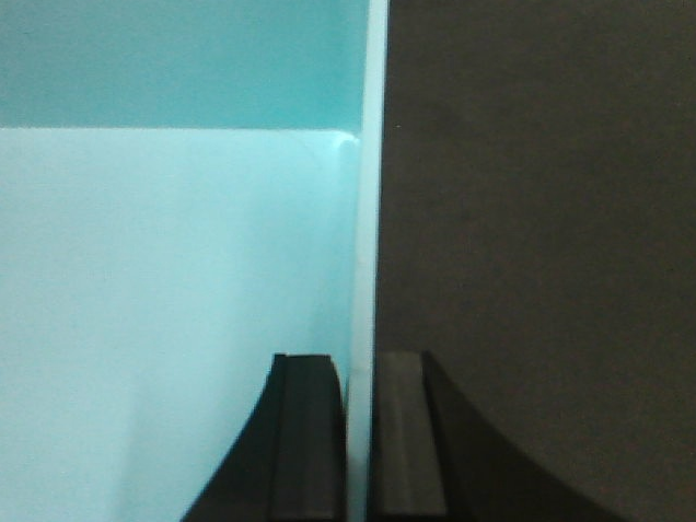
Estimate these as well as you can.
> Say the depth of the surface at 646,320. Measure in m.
about 0.432 meters
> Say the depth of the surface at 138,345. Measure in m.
about 0.214 meters
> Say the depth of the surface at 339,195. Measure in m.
about 0.228 meters
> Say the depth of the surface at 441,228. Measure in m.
about 0.494 meters
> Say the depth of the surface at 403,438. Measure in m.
about 0.091 meters
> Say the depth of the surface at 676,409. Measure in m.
about 0.391 meters
